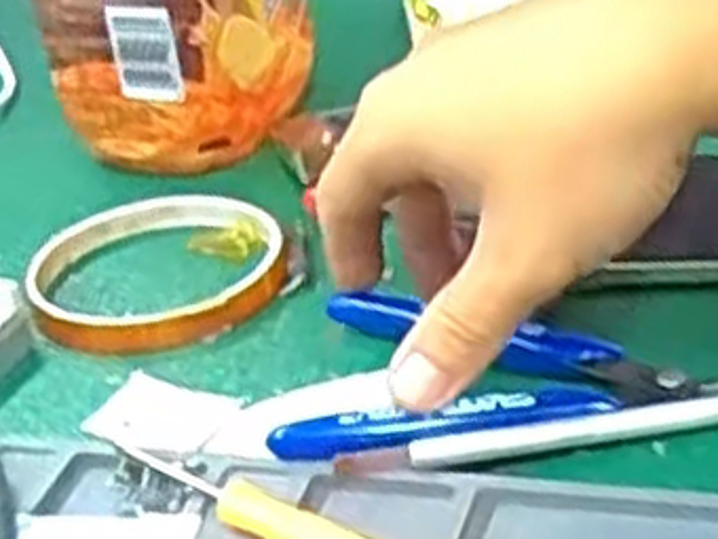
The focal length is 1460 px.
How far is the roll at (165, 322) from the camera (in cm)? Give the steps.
Edge pixels: (27, 304), (286, 239)
True size ≈ 8.7 cm
Size in the image = sqrt((286 - 27)^2 + (304 - 239)^2) = 267 px
Depth = focal length * true size / size in the image = 1460 * 8.7 / 267 = 47.6 cm
